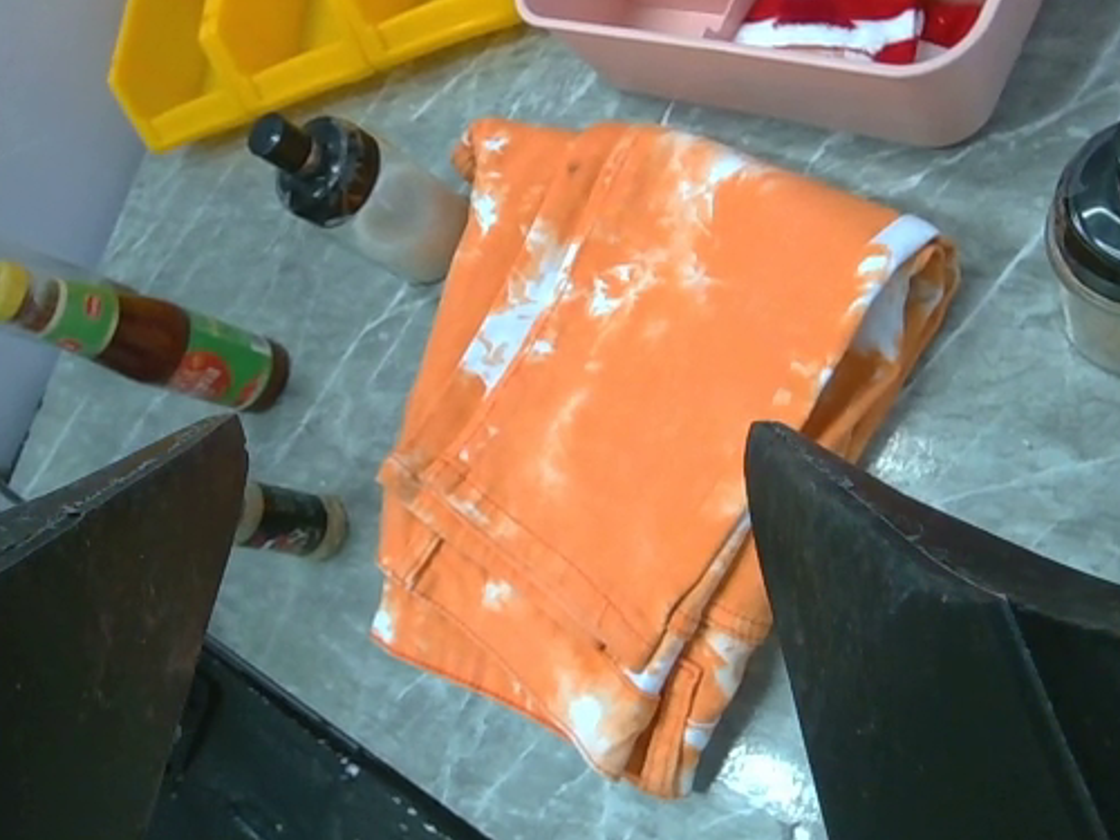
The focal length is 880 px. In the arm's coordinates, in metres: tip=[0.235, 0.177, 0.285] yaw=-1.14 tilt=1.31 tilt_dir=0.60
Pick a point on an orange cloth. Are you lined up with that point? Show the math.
Orange cloth: pixel (661, 357)
Where the gripper would land if it went straight down: (880, 582)
Offset right in the image: about -0.075 m
Offset up in the image: about 0.102 m
Image right, in the arm's axes = (cos(yaw), sin(yaw)) = (cos(-1.14), sin(-1.14)) = (0.418, -0.909)
Image up, in the arm's axes = (-sin(yaw), cos(yaw)) = (0.909, 0.418)
Move = offset right * image right + offset up * image up = -0.075 * (0.418, -0.909) + 0.102 * (0.909, 0.418) = (0.061, 0.111) m
New position = tip + move = (0.235, 0.177) + (0.061, 0.111) = (0.296, 0.288) m
Distance to move = sqrt(0.061^2 + 0.111^2) = 0.127 m
Lined up (within 0.02 m)? 0.127 >= 0.02, so no
